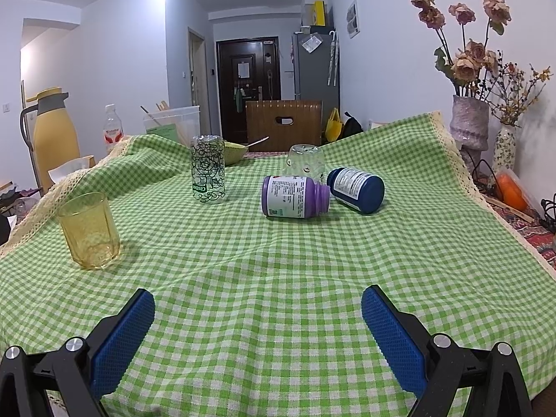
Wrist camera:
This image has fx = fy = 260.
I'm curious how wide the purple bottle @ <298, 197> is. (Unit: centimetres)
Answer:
6.1
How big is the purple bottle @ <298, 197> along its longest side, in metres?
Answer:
0.100
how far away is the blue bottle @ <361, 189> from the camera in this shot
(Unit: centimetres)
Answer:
37.4
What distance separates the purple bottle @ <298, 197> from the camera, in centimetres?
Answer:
36.4
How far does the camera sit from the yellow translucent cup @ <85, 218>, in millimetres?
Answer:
261
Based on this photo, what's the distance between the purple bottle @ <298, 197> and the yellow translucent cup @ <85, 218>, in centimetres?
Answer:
28.8
